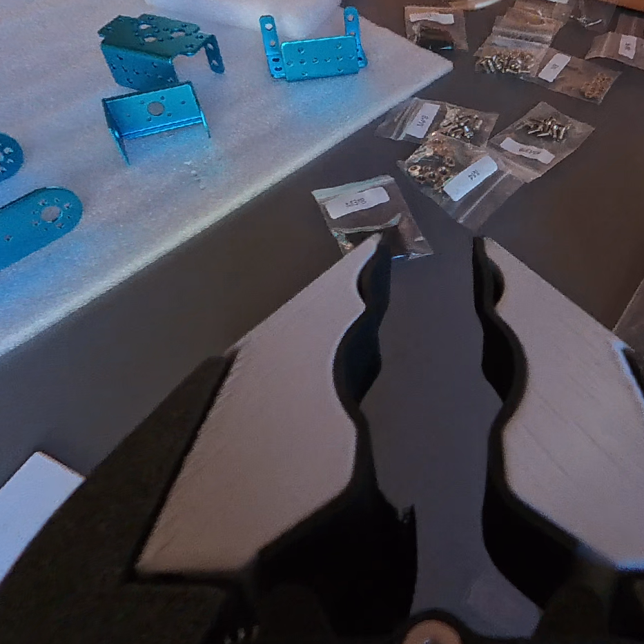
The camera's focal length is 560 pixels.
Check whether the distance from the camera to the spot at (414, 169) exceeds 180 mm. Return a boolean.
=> true
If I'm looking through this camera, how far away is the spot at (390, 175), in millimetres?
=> ~284 mm
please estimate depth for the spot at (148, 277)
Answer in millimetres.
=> ~264 mm
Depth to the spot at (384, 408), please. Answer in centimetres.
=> ~21.2 cm
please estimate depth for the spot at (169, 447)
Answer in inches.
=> ~3.3 in
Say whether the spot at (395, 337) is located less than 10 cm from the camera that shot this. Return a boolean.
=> false
